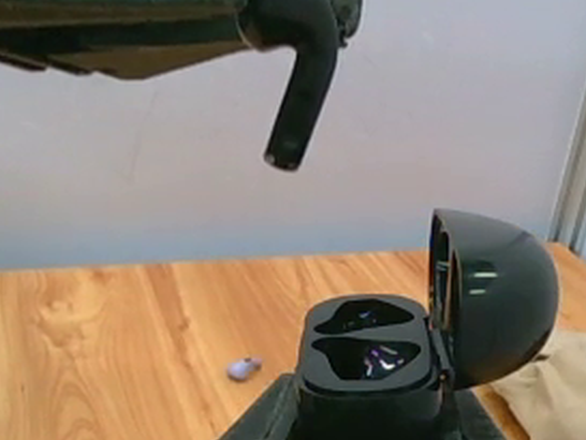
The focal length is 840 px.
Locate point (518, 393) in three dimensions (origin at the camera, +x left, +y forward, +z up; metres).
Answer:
(-0.161, 0.574, -0.124)

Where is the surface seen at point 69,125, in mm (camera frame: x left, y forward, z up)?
(185, 747, 78)

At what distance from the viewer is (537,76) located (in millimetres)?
864

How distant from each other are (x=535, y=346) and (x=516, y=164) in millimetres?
818

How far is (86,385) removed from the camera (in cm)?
60.4

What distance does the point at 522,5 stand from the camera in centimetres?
82.5

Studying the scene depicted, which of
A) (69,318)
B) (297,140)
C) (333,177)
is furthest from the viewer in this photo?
(333,177)

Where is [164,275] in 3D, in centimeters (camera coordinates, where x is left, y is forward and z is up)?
(11.2, 76.5, -5.1)

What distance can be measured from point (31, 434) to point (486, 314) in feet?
1.629

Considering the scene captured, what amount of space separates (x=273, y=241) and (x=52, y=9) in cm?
71.5

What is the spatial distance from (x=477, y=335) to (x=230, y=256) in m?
0.738

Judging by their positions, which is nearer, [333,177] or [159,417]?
[159,417]

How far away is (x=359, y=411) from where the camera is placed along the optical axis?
10.6 centimetres

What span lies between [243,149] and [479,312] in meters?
0.699

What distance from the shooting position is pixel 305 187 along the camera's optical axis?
32.88 inches

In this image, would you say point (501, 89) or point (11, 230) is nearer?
point (11, 230)

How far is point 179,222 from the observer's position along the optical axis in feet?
2.661

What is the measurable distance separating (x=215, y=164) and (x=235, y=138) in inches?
1.19

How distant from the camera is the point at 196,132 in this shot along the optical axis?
2.563 ft

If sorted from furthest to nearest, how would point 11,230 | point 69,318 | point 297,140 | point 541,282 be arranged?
point 11,230
point 69,318
point 297,140
point 541,282

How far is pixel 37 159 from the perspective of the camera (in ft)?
2.465

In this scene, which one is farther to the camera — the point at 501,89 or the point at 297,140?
the point at 501,89

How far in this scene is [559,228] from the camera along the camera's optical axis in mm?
945
